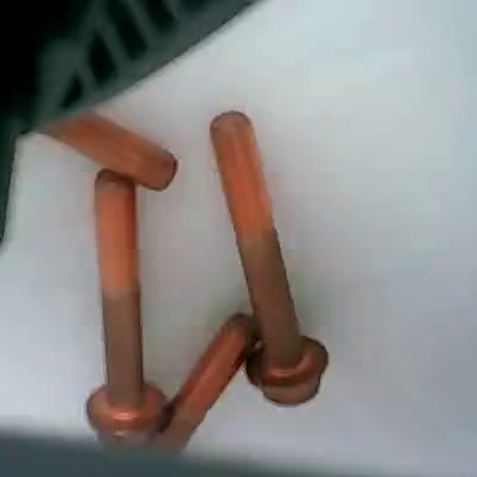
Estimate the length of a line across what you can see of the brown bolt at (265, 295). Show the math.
Physical size ≈ 7.1 cm
Edges: (211, 130), (300, 401)
Size in the image = √((300 − 211)² + (401 − 130)²) = 285 px
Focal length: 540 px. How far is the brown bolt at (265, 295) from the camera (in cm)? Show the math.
Depth = focal length × physical size / size in the image = 540 × 7.1 / 285 = 13.5 cm
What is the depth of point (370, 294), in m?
0.15
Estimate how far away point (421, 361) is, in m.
0.16
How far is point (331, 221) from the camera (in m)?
0.15
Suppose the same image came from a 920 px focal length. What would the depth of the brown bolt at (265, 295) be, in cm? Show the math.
Depth = focal length × physical size / size in the image = 920 × 7.1 / 285 = 22.9 cm
